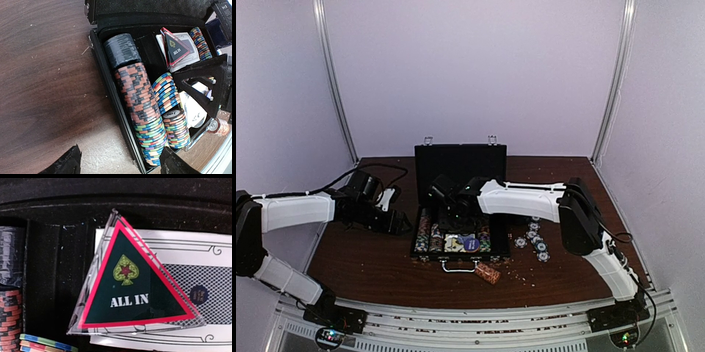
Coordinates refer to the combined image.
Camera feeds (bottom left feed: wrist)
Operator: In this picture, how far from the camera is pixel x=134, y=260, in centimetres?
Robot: 8.8 centimetres
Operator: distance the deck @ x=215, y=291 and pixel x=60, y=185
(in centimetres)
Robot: 9.7 centimetres
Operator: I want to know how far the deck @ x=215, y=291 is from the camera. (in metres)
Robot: 0.080 metres
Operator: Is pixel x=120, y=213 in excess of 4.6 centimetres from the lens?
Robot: yes
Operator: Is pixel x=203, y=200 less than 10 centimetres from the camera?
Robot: yes
